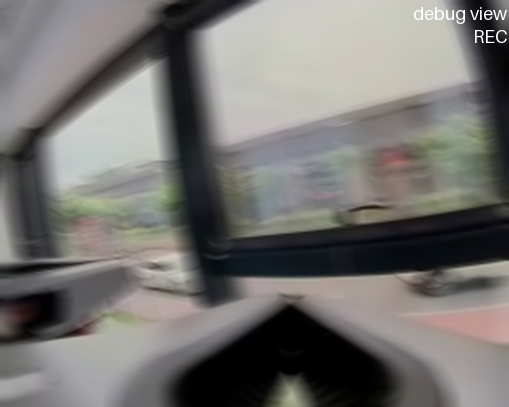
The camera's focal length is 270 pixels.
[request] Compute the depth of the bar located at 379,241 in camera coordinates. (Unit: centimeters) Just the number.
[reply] 58.8
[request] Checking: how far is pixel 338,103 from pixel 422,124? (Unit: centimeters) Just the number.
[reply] 21.1
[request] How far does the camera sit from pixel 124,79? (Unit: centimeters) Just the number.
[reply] 109.0
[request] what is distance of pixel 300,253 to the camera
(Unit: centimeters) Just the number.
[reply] 69.6
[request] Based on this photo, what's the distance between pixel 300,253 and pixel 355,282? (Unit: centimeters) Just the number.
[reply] 17.6
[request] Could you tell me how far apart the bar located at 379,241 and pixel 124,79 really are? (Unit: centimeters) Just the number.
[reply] 117.7
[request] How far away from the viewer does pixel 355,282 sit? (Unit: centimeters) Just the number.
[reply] 70.9
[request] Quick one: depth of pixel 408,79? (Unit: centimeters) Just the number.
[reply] 52.6
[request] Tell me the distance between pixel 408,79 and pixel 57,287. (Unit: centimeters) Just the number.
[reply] 68.4
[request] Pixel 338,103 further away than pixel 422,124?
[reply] yes
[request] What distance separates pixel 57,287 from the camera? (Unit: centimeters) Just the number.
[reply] 11.5
